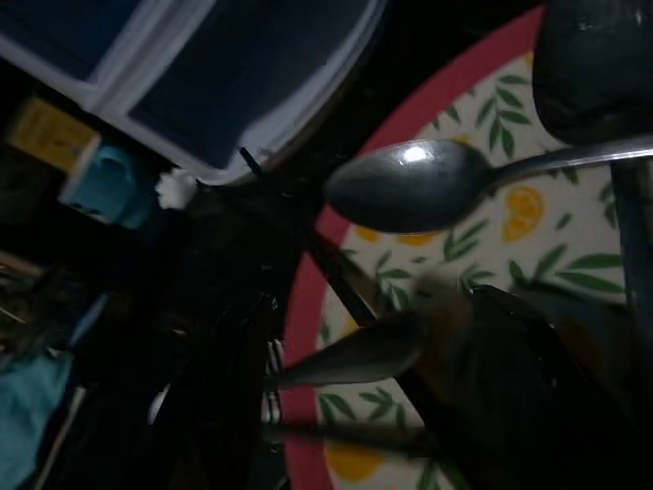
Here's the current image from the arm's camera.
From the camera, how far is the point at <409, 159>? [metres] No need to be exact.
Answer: 0.16 meters.
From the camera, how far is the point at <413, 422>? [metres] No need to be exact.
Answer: 0.13 meters.
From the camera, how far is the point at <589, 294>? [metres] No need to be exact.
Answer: 0.11 meters.
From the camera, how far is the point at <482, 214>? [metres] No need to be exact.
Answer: 0.14 meters.
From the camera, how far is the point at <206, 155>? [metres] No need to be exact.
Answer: 0.32 meters.
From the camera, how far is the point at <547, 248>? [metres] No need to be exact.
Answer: 0.12 meters.
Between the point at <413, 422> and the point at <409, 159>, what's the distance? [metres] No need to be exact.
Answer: 0.09 meters.
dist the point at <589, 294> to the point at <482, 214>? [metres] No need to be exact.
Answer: 0.04 meters.
